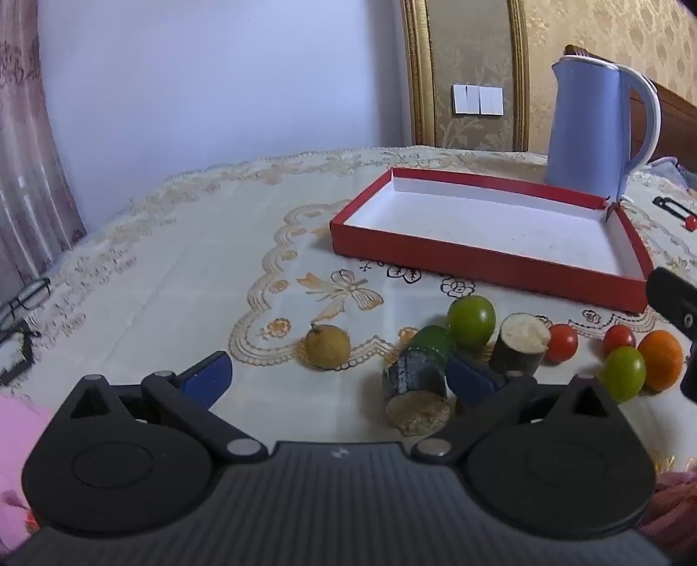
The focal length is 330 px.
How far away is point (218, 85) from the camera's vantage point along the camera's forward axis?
31.48 inches

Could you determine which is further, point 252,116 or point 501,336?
point 252,116

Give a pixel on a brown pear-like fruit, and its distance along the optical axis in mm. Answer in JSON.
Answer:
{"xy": [328, 347], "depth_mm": 194}

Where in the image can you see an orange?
(660, 359)

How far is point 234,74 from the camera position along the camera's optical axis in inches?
31.02

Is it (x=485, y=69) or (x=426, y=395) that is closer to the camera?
(x=426, y=395)

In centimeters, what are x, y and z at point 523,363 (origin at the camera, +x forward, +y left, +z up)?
(15.9, -10.5, -5.0)

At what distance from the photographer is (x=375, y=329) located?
0.749ft

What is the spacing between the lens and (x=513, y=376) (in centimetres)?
9.2

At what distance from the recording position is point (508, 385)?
8.5 centimetres

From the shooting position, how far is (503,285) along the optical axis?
0.251m

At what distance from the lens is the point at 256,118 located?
0.867 metres

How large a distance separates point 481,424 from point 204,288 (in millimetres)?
280

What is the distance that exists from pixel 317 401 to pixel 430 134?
2.817 ft

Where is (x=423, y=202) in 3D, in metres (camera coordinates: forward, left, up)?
(0.397, -0.106, 0.093)

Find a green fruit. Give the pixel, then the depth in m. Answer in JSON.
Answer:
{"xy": [471, 317], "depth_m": 0.192}

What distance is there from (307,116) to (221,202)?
53.9 centimetres

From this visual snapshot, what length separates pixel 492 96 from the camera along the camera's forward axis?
788mm

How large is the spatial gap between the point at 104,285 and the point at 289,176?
0.356 m

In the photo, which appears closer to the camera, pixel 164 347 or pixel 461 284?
pixel 164 347
